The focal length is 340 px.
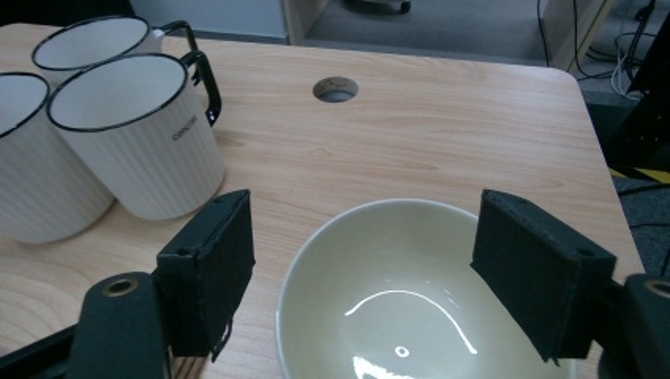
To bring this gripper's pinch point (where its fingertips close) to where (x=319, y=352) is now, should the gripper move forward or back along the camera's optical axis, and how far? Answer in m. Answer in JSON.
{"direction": "forward", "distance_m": 0.062}

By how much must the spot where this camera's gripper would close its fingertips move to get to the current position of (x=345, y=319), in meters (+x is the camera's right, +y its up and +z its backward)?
(-0.002, -0.069, -0.085)

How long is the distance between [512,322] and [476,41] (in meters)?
1.655

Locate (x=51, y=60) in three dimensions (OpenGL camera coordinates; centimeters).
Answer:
(-21.9, 10.0, -26.4)

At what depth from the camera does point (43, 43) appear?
0.270m

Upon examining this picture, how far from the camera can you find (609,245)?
236 millimetres

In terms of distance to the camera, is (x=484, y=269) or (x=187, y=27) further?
(x=187, y=27)

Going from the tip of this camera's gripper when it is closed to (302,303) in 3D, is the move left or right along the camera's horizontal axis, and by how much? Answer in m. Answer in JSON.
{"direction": "left", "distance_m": 0.024}

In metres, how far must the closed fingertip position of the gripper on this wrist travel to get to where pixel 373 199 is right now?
0.162

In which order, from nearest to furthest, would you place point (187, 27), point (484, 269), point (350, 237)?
point (484, 269)
point (350, 237)
point (187, 27)

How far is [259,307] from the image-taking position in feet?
0.722

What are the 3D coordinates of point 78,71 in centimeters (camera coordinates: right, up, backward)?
(-18.1, 8.3, -24.1)

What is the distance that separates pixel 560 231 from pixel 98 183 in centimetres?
29.6

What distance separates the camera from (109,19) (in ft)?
0.967

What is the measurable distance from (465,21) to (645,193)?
1.104 m

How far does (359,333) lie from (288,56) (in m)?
0.343

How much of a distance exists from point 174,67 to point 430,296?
22.9 centimetres

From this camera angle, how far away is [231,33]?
159.4 centimetres

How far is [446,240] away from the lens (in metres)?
0.188

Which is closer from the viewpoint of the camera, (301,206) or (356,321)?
(356,321)

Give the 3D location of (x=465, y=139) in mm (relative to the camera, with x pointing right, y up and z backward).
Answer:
(119, 45, -311)

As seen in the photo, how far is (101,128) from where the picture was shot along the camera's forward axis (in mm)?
194

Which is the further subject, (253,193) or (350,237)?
(253,193)

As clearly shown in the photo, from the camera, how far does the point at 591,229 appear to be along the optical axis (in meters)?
0.244

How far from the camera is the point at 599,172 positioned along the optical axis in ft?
0.913

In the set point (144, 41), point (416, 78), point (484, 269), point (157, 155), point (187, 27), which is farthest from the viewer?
point (416, 78)

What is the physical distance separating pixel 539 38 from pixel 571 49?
29.1cm
